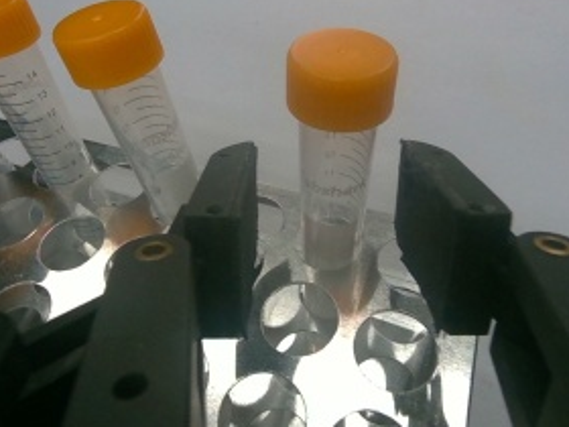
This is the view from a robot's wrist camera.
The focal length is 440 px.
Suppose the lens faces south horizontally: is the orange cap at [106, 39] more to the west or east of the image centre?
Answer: east
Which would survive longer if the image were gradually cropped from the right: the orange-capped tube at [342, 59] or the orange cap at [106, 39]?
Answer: the orange cap
